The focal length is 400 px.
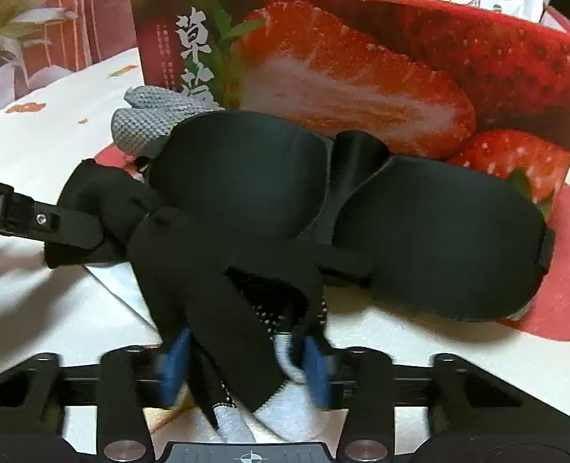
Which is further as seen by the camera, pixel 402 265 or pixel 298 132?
pixel 298 132

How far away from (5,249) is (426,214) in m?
0.255

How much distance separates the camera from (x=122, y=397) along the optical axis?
0.070 m

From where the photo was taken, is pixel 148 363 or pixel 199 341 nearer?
pixel 148 363

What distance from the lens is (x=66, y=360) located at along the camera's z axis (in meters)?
0.166

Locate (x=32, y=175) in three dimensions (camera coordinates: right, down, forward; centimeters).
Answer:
(-21.1, -4.8, 29.4)

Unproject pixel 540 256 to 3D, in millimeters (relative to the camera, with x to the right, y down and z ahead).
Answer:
(120, 11, 164)

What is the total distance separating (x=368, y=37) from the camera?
197mm

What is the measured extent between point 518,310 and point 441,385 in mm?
112

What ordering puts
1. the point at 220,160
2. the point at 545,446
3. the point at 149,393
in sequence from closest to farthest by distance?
1. the point at 545,446
2. the point at 149,393
3. the point at 220,160

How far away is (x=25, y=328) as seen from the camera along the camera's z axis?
17.8cm

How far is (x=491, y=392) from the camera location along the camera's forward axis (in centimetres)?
7.5

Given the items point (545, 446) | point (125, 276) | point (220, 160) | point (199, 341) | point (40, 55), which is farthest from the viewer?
point (40, 55)

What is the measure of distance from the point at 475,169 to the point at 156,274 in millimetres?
175

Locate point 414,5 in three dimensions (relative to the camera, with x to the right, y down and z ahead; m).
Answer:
(0.067, -0.112, 0.175)

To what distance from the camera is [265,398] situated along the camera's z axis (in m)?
0.144

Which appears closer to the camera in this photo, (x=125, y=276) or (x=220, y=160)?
(x=125, y=276)

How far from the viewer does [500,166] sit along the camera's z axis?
202 millimetres

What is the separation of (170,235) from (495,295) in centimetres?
14.6

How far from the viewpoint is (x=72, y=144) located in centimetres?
33.3

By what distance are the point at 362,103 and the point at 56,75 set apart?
18.82 inches

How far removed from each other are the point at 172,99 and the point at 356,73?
13.3 centimetres

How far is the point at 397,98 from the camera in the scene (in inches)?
8.31
